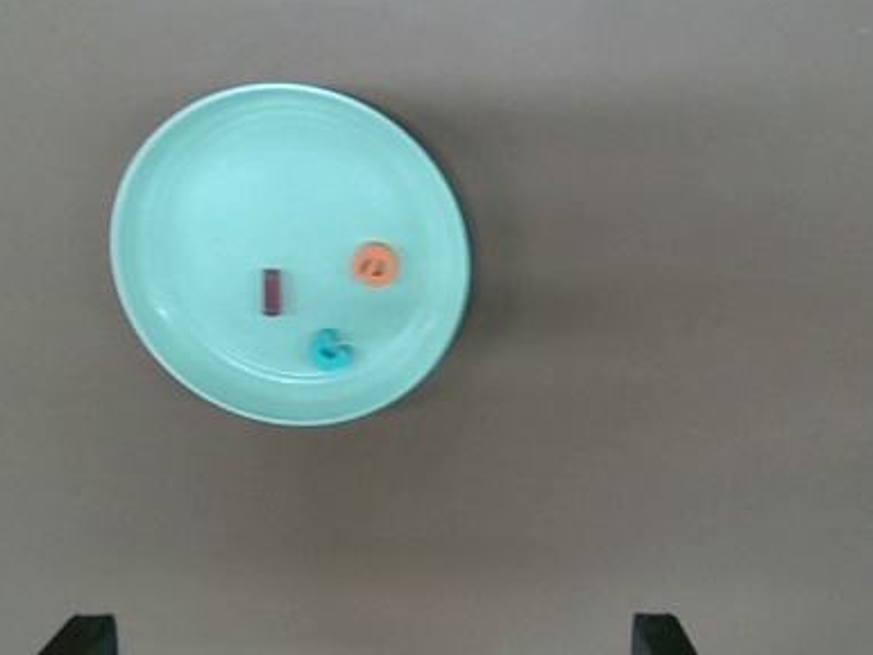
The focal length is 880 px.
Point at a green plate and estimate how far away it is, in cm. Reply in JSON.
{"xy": [268, 177], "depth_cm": 48.9}
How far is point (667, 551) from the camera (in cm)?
56.7
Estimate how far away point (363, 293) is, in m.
0.51
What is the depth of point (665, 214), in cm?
49.1
